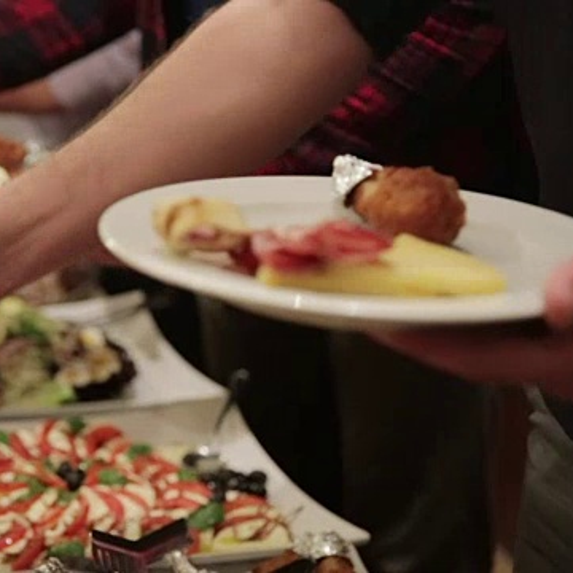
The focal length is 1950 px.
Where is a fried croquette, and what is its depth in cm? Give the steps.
Position in the image: (411, 204)
Endpoints: (352, 193), (465, 214)
Size in pixels = √((465 − 352)² + (214 − 193)²) = 115 px
Actual size ≈ 6.0 cm
Distance from the camera = focal length × actual size / size in pixels = 1950 × 6.0 / 115 = 101.7 cm
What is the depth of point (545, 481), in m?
1.32
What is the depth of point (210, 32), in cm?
121.4
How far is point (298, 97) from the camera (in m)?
1.21
